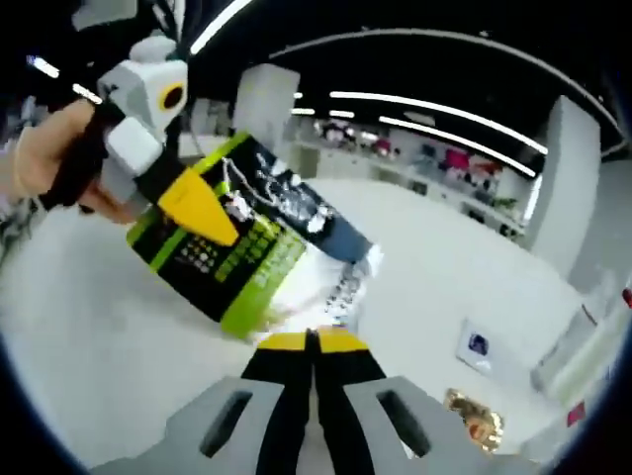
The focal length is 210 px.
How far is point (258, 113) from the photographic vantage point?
3376 millimetres

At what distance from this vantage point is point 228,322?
11.0cm

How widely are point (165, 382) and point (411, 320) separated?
180mm

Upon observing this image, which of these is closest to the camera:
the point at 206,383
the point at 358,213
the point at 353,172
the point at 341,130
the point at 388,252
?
the point at 206,383

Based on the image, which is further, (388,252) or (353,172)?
(353,172)

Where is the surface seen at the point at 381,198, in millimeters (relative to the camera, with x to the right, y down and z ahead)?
(176, -105, 542)

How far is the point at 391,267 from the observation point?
0.224 m

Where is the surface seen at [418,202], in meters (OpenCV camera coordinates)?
(0.348, -0.118, 0.645)

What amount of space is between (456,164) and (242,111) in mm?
4432

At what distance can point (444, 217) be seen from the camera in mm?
550

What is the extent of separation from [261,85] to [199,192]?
14.105 ft

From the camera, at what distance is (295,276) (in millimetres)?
127

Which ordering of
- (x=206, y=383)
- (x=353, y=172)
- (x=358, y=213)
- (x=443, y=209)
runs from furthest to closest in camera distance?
1. (x=353, y=172)
2. (x=443, y=209)
3. (x=358, y=213)
4. (x=206, y=383)

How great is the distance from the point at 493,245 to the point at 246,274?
0.606 metres

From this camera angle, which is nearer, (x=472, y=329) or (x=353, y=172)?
(x=472, y=329)

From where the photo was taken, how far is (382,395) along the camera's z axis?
5.4 cm

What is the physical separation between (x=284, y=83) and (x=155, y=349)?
4428 mm

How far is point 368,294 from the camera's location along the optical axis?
0.176 m

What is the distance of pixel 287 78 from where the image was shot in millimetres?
3218

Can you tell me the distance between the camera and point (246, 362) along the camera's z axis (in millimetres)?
97

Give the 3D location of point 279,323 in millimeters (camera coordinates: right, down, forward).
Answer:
(-22, 52, 119)

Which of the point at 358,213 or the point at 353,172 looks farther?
the point at 353,172

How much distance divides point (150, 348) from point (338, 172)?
106.91 inches
